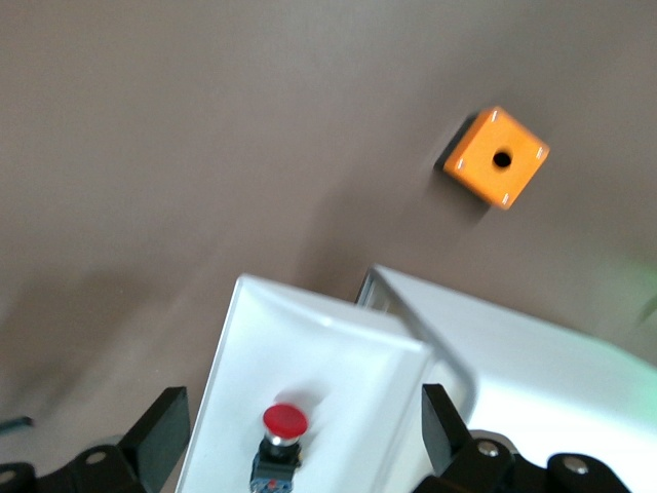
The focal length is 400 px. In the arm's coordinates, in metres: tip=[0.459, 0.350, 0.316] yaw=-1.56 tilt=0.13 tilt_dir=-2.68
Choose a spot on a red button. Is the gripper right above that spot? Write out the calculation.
Red button: pixel (285, 421)
Where the gripper would land: (303, 237)
Gap right in the image ≈ -0.018 m
Gap up in the image ≈ -0.117 m
Image right, in the arm's axes = (cos(yaw), sin(yaw)) = (cos(-1.56), sin(-1.56)) = (0.011, -1.000)
Image up, in the arm's axes = (-sin(yaw), cos(yaw)) = (1.000, 0.011)
Move = gap right × image right + gap up × image up = -0.018 × (0.011, -1.000) + (-0.117) × (1.000, 0.011) = (-0.117, 0.017) m
New position = tip + move = (0.459, 0.350) + (-0.117, 0.017) = (0.342, 0.367) m
Distance to move = √((-0.117)² + 0.017²) = 0.118 m
Lined up (within 0.02 m)? 0.118 ≥ 0.02, so no
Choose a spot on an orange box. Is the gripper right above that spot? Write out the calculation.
Orange box: pixel (498, 154)
Where the gripper would land: (303, 237)
Gap right in the image ≈ 0.205 m
Gap up in the image ≈ 0.094 m
Image right, in the arm's axes = (cos(yaw), sin(yaw)) = (cos(-1.56), sin(-1.56)) = (0.011, -1.000)
Image up, in the arm's axes = (-sin(yaw), cos(yaw)) = (1.000, 0.011)
Move = gap right × image right + gap up × image up = 0.205 × (0.011, -1.000) + 0.094 × (1.000, 0.011) = (0.096, -0.204) m
New position = tip + move = (0.459, 0.350) + (0.096, -0.204) = (0.555, 0.146) m
Distance to move = √(0.096² + (-0.204)²) = 0.225 m
Lined up (within 0.02 m)? 0.225 ≥ 0.02, so no
